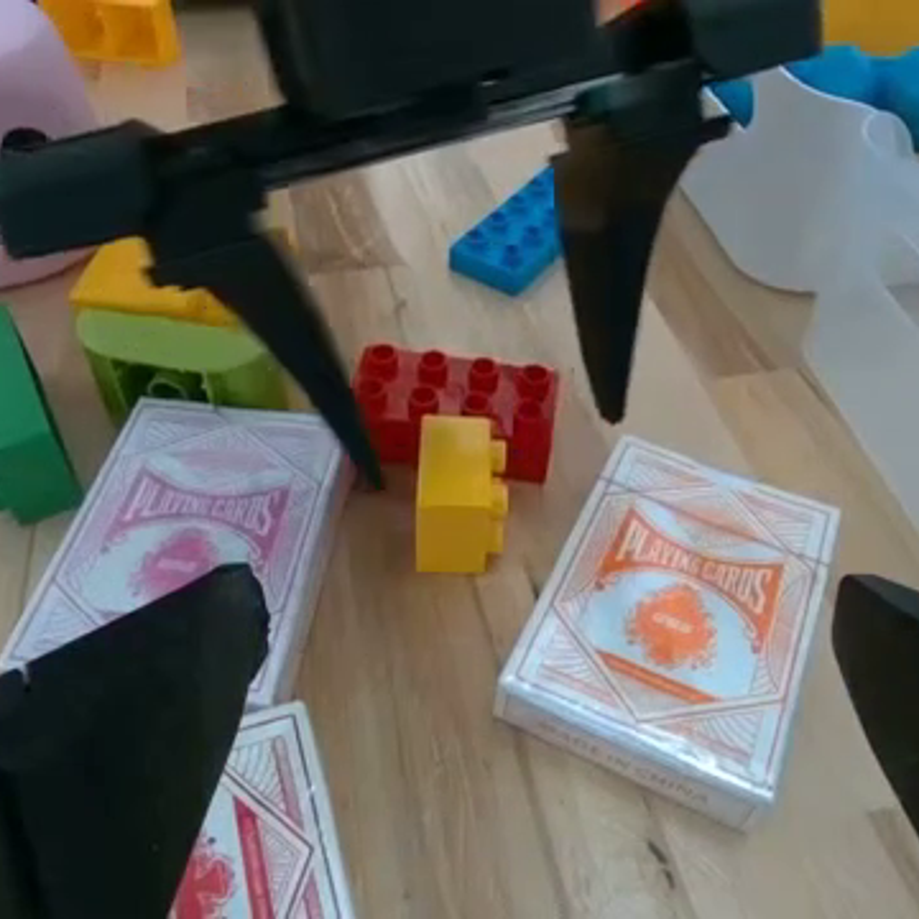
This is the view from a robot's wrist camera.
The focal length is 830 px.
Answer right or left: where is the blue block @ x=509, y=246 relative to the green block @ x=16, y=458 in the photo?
right

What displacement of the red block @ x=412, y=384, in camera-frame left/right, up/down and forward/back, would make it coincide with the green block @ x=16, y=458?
10.4 centimetres left, 2.3 centimetres down and 3.8 centimetres back

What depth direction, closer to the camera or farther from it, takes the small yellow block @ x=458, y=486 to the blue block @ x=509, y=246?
farther

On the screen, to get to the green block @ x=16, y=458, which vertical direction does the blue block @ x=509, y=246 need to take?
down

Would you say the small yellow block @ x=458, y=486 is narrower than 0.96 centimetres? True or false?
false

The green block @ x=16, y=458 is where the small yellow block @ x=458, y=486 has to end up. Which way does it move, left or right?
left

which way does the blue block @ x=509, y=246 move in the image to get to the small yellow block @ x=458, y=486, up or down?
down

